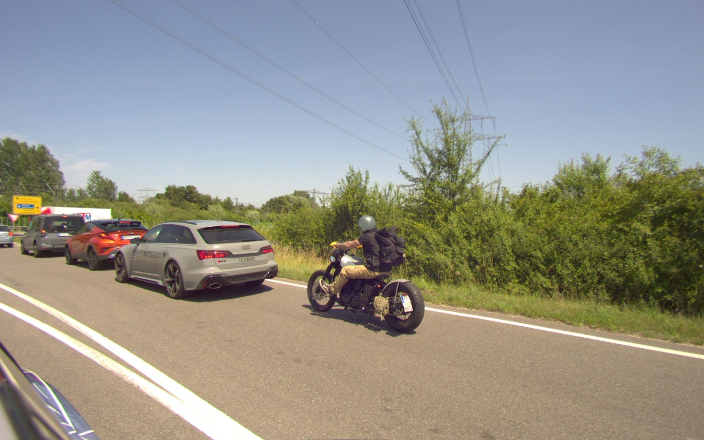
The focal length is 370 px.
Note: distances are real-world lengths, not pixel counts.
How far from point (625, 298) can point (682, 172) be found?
2.76m

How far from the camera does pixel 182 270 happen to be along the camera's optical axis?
6.63 m

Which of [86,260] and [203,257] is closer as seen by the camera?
[203,257]

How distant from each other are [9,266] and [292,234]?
12720 millimetres

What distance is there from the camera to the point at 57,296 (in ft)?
24.5

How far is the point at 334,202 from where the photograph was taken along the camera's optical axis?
65.6ft

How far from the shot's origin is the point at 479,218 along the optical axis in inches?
337

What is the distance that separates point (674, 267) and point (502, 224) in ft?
9.89

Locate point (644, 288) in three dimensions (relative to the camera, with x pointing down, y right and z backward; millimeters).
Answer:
(1147, 5017, -6169)

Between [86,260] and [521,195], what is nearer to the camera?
[521,195]

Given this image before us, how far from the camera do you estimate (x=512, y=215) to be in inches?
334

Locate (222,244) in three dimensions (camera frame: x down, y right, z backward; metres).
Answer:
(0.45, -2.28, -6.70)

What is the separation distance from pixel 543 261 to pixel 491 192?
3018 millimetres

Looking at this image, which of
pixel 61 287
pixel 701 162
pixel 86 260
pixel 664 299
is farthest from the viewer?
pixel 86 260

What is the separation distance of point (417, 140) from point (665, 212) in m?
5.86

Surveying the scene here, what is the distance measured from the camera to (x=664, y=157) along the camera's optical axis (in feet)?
23.5

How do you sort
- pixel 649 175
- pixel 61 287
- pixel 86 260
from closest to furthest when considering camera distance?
pixel 649 175 → pixel 61 287 → pixel 86 260

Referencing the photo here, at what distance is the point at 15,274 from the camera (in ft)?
36.4

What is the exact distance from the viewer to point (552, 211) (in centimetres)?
770

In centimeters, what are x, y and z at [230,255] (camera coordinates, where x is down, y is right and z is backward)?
(65, -215, -677)

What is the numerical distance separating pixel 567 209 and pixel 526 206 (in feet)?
3.57

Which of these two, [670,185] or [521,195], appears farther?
[521,195]

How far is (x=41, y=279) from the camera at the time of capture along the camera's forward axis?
32.2 ft
